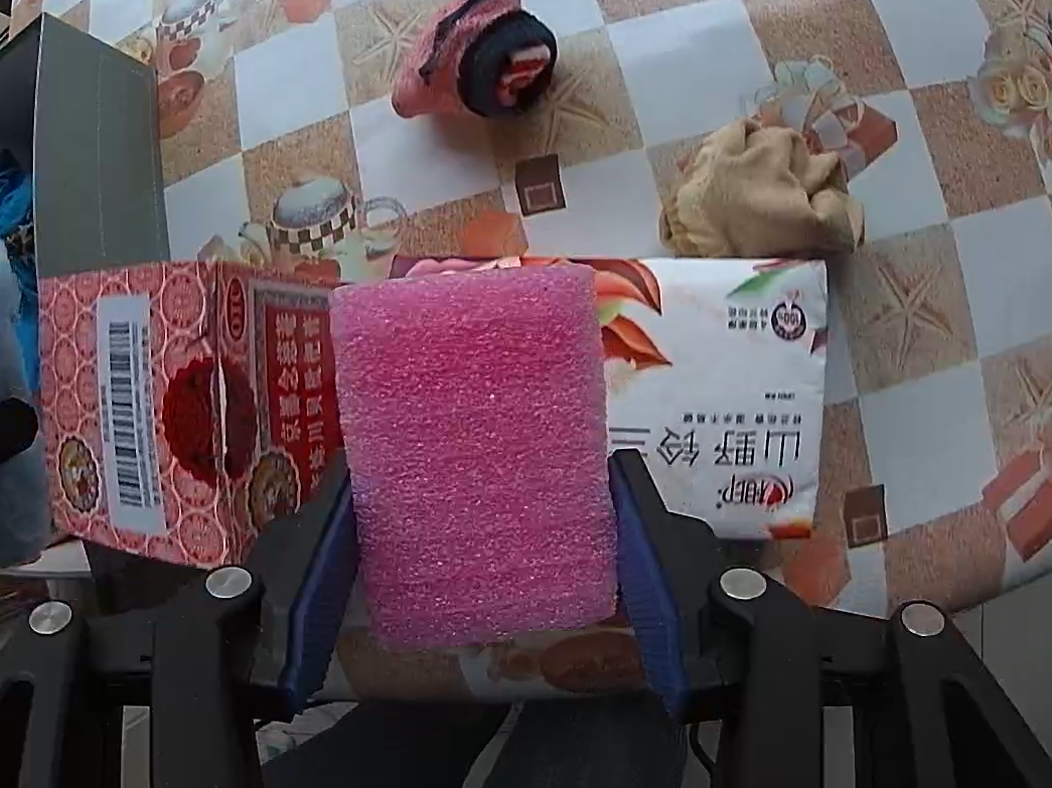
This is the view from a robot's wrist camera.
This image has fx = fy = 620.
Depth reading at the red patterned carton seen at (191, 423)? Roughly is fine. around 135 millimeters
The pink sponge seen at (471, 377) width? Roughly is fine. around 46 millimeters
Depth reading at the pink sponge seen at (471, 377)? Roughly is fine. around 109 millimeters
